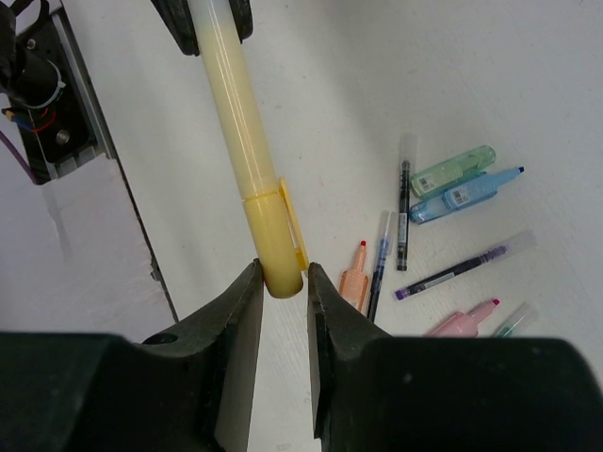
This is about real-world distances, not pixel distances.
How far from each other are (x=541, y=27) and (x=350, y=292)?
335 mm

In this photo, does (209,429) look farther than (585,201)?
No

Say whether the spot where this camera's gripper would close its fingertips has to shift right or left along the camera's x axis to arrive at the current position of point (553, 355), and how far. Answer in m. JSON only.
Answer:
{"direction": "right", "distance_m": 0.029}

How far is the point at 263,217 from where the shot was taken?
0.436 feet

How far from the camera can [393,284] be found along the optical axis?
1.220ft

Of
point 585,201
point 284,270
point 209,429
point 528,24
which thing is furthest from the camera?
point 528,24

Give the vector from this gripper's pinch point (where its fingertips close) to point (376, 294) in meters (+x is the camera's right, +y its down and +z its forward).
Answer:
(0.080, 0.046, 0.217)

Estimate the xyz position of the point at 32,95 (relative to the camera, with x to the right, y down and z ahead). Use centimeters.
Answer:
(-32.8, -16.6, 44.5)

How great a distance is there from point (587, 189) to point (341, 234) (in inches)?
9.38

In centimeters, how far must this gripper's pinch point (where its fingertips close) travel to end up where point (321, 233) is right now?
24.5

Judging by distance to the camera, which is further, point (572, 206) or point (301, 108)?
point (301, 108)

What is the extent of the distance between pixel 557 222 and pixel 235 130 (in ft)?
1.140

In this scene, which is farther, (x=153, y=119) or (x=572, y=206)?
(x=153, y=119)

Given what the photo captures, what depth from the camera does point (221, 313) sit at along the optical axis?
0.092 m

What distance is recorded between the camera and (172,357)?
49 mm

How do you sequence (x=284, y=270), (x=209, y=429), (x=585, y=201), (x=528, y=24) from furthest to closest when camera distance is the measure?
(x=528, y=24) > (x=585, y=201) > (x=284, y=270) > (x=209, y=429)

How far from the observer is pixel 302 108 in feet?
1.361

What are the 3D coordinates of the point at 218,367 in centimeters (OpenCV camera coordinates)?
(-1.7, 2.7, 7.3)

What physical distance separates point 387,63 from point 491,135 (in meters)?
0.134

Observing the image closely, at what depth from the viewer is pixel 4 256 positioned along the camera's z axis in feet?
1.551

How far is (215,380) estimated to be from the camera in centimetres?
7.2

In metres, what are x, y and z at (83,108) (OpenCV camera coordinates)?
(-0.281, -0.158, 0.469)

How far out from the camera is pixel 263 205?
132 mm

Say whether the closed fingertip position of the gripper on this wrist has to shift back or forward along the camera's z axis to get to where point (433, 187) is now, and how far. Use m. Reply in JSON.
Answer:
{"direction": "forward", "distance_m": 0.214}

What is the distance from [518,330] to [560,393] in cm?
37.1

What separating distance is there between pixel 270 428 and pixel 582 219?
0.368m

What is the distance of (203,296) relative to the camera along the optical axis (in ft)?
1.341
